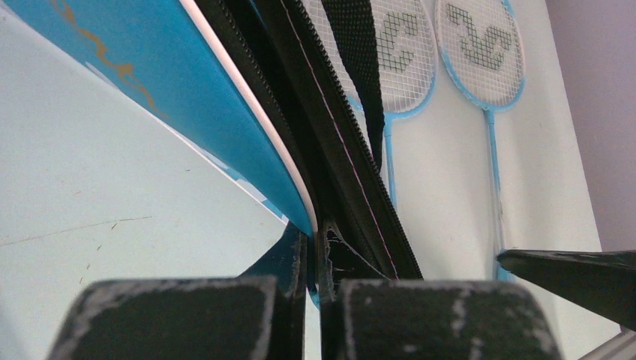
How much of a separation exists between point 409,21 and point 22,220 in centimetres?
47.1

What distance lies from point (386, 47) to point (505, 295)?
0.428 meters

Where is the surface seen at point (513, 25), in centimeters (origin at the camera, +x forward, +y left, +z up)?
(55.3, -33.5, 26.9)

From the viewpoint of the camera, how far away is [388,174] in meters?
0.391

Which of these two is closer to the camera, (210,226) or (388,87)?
(210,226)

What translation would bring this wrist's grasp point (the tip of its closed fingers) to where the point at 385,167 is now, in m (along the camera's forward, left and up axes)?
(0.242, -0.082, 0.034)

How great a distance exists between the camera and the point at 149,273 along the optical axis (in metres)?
0.268

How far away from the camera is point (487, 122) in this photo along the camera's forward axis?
48.7cm

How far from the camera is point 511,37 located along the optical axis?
1.790ft

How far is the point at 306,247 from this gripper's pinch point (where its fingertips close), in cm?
4.7

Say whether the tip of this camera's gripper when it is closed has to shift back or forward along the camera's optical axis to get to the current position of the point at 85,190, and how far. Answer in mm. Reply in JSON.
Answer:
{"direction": "forward", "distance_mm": 108}

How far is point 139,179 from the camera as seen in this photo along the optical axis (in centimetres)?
27.6

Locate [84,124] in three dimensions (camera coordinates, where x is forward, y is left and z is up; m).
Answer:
(0.263, 0.195, 0.046)

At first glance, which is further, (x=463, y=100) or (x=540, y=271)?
(x=463, y=100)

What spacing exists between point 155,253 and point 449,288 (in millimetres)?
288

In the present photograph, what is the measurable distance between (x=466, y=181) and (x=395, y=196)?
13.0 centimetres

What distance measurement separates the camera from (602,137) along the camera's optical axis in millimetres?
615

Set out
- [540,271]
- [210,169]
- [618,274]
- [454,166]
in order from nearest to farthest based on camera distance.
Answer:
[618,274]
[540,271]
[210,169]
[454,166]

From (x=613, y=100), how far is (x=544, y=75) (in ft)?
0.482

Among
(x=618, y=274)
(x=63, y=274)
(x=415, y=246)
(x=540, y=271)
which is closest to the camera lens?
(x=618, y=274)

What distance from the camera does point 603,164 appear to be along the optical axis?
0.617m

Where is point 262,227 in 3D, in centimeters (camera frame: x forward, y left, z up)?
(31.6, 5.7, -4.6)

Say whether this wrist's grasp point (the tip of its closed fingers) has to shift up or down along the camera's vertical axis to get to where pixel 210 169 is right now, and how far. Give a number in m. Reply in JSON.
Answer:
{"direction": "up", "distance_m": 0.029}

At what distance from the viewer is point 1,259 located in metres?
0.230

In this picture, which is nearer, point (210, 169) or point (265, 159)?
point (265, 159)

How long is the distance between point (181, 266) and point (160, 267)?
1.7 centimetres

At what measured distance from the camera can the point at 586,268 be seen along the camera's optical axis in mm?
146
